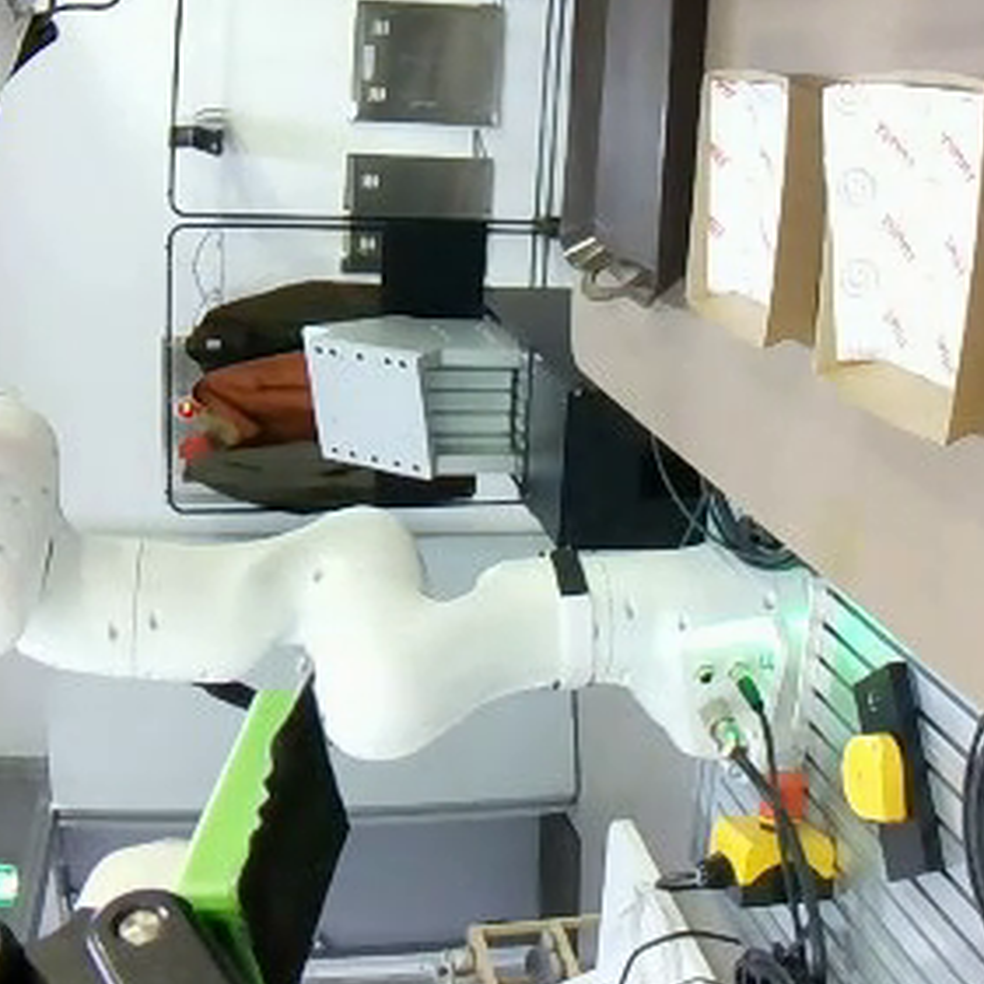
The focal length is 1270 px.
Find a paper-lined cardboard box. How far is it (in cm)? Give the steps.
Position in the image: (768, 236)
Opposite edges: (747, 340), (771, 75)
Span in pixels = √((771 - 747)² + (340 - 75)²) = 266 px
Real span ≈ 15.2 cm
Depth = focal length · real span / span in pixels = 1270 · 15.2 / 266 = 72.6 cm
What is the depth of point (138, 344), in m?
4.152
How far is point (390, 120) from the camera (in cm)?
429.7
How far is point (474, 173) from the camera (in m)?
4.392
